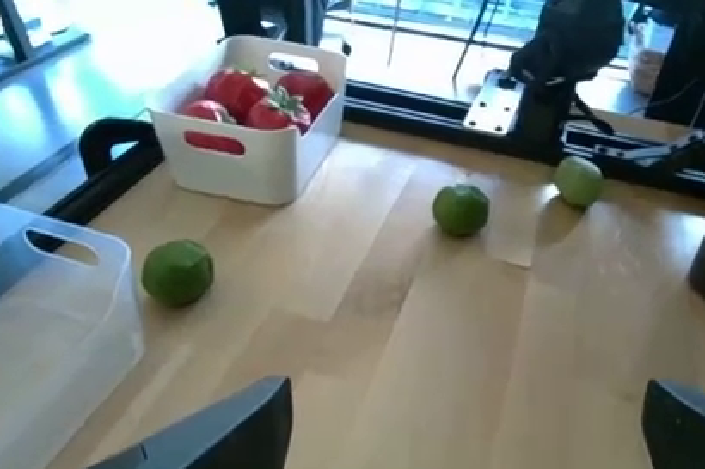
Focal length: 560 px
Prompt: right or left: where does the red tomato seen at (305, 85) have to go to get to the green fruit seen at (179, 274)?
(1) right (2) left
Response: 2

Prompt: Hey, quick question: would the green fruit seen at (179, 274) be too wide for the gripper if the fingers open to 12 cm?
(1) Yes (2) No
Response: 2

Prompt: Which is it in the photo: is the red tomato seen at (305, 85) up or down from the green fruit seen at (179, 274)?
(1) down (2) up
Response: 2

